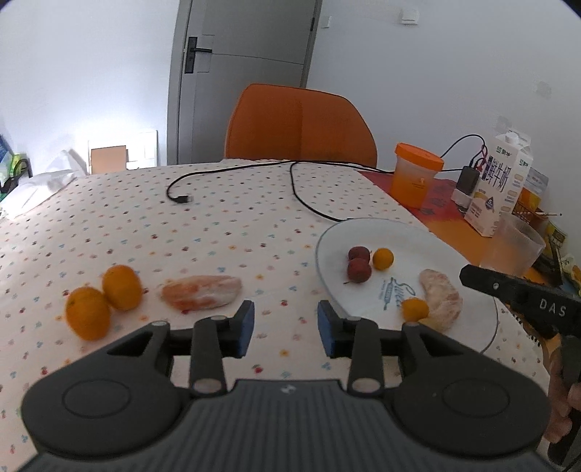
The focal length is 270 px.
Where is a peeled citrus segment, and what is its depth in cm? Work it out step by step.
Pixel: (202, 292)
Edge pixels: (199, 275), (204, 310)
Apparent span = sqrt((204 - 199)^2 + (310 - 275)^2) = 35 px
Actual span ≈ 3.0 cm
Depth = focal length * actual span / apparent span = 270 * 3.0 / 35 = 23.1 cm
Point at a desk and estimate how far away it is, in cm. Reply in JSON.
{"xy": [217, 225], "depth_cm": 32.8}
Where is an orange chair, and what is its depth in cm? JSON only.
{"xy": [299, 123], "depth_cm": 75.4}
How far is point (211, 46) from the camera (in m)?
1.23
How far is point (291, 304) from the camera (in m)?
0.24
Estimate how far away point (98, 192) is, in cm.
35.4
